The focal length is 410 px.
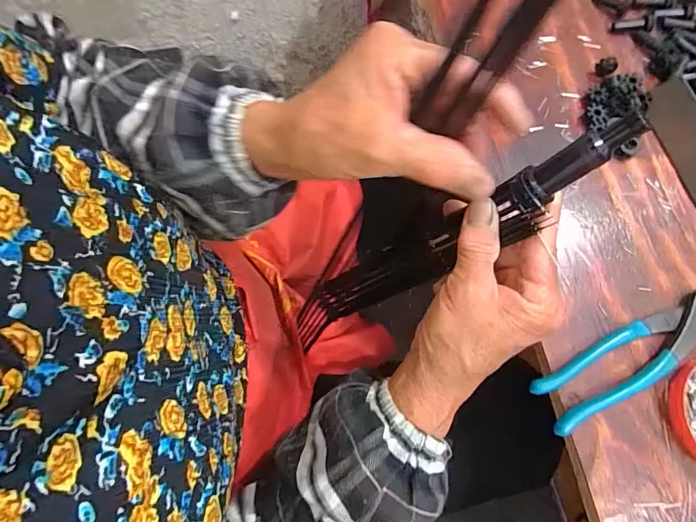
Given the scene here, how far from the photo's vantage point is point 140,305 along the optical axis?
212 millimetres

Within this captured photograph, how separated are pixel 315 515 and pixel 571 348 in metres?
0.20

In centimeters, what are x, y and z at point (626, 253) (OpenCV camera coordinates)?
(22.7, -0.6, 30.7)

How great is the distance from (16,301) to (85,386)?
0.04 meters

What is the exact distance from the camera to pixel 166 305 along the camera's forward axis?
9.33 inches

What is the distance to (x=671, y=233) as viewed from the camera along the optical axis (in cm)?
31.2

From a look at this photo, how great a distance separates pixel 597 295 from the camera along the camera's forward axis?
299mm

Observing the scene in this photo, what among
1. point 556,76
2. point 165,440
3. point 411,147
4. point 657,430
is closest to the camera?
point 411,147

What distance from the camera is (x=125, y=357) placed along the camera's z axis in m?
0.19

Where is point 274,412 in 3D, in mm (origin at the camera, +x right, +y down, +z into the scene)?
(-62, 131, 369)

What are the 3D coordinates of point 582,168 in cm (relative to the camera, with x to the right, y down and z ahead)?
(12.2, -4.8, 19.6)

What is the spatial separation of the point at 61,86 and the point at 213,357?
0.19 m

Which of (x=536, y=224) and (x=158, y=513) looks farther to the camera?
(x=536, y=224)

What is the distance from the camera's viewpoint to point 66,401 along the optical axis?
17.1 centimetres

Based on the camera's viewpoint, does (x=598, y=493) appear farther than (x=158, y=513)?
Yes

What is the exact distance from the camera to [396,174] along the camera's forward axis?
200mm

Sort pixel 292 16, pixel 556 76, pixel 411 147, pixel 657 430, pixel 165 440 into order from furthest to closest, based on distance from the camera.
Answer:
pixel 292 16 → pixel 556 76 → pixel 657 430 → pixel 165 440 → pixel 411 147

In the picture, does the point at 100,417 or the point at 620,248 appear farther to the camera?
the point at 620,248

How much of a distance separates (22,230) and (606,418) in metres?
0.35

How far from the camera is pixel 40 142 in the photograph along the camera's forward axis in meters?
0.20

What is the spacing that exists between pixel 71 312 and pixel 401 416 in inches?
6.83

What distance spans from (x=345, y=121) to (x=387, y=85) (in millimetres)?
27

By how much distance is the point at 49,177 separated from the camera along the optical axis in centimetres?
19.9
